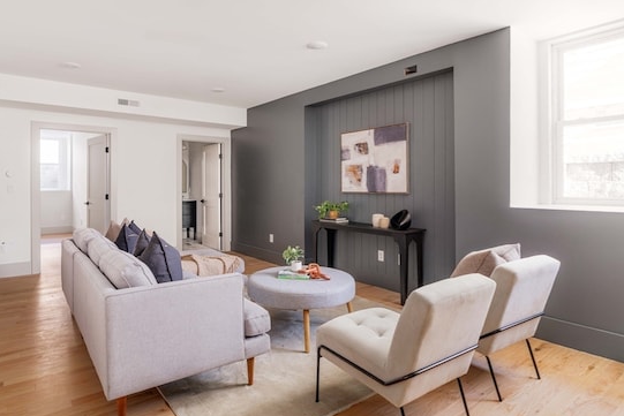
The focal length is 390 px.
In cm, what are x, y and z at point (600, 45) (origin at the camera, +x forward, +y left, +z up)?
(320, -228, 129)

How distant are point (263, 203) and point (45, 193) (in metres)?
6.14

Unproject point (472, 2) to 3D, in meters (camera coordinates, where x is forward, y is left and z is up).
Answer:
(2.83, -1.14, 1.46)

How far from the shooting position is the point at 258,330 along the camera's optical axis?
2.25 metres

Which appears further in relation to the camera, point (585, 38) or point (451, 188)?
point (451, 188)

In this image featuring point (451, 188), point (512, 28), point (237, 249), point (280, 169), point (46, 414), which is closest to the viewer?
point (46, 414)

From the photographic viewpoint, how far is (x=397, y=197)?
4440 mm

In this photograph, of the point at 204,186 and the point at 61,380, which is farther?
the point at 204,186

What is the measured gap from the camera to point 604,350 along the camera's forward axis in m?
2.84

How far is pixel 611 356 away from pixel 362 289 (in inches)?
89.0

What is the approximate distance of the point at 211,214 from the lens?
7.29 metres

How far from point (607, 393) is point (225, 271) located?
2742 millimetres

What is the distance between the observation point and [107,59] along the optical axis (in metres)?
3.90

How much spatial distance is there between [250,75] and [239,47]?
0.94 m

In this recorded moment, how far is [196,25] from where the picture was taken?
10.4 feet

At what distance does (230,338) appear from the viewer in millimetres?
2127

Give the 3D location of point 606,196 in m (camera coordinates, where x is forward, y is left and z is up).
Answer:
(3.16, -2.29, 0.09)

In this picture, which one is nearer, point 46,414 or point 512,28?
point 46,414

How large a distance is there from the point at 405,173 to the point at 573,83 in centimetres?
164

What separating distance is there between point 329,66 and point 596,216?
2.82 meters

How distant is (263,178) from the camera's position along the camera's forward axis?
619 centimetres

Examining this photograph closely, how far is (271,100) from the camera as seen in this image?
5924mm

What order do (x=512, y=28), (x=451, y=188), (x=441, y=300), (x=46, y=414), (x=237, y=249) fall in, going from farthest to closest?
(x=237, y=249)
(x=451, y=188)
(x=512, y=28)
(x=46, y=414)
(x=441, y=300)
